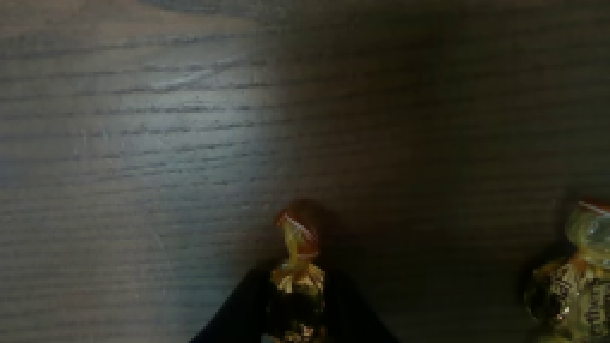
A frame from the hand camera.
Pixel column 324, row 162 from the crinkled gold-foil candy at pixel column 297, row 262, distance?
2.8 cm.
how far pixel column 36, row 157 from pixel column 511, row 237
13.9 cm.
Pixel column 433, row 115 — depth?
8.5 cm.
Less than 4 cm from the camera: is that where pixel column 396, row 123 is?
No.
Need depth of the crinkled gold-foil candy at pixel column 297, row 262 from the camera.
8.1 cm.
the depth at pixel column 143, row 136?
8.6 cm.
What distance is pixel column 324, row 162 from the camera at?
8.8 cm.
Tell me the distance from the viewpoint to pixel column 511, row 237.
9.2 cm.
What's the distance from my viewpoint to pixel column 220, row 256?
9.3 cm.
